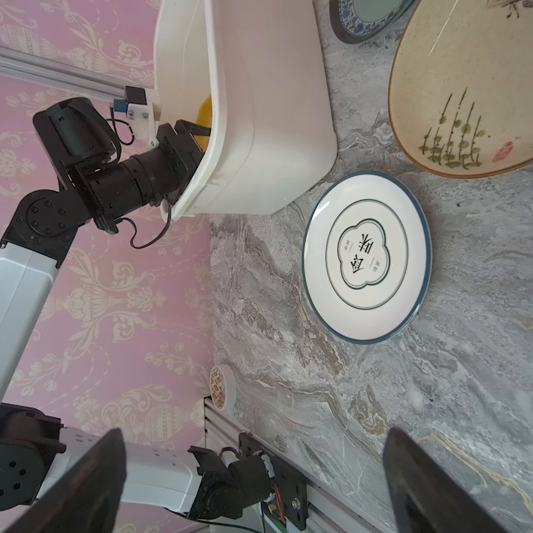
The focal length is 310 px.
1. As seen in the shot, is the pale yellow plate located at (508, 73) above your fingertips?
Yes.
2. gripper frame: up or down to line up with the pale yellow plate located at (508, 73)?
Up.
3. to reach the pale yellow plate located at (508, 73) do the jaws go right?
Yes.
